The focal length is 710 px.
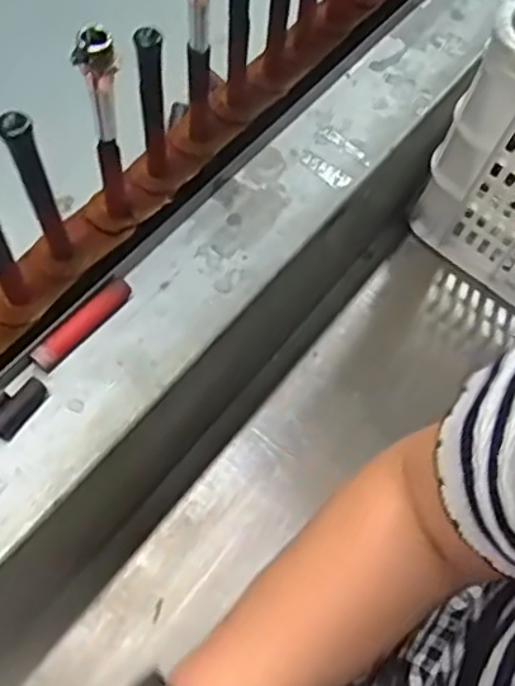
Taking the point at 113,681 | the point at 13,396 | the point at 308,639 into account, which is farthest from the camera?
the point at 113,681

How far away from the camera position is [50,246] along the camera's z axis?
1.762 feet

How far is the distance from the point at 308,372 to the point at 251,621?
0.403m

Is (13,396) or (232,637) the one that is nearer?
(232,637)

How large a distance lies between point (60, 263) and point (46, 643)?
33.3cm

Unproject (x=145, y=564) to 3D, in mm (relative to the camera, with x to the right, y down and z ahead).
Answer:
(-102, 202, 656)

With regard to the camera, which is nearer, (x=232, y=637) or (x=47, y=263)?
(x=232, y=637)

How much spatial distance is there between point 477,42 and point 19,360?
1.845 ft

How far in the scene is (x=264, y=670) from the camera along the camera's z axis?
1.179ft

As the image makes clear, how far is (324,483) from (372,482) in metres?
0.335

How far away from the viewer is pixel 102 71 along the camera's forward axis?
1.391ft

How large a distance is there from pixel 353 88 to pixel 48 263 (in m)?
0.357

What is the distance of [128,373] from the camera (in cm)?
53.7

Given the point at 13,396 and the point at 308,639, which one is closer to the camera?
the point at 308,639

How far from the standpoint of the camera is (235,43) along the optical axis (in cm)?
58.5

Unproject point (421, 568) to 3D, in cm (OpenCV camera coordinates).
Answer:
(8.5, 11.7, 37.0)

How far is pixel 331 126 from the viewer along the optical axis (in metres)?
0.667

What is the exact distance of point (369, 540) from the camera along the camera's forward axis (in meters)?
0.375

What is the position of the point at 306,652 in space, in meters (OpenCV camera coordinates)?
(0.025, 0.156, 0.365)

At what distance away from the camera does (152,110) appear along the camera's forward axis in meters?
0.526

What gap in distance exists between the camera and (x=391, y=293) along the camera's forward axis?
802mm

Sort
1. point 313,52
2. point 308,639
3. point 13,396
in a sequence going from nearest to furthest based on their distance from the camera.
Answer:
point 308,639 → point 13,396 → point 313,52

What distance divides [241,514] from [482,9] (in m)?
0.618
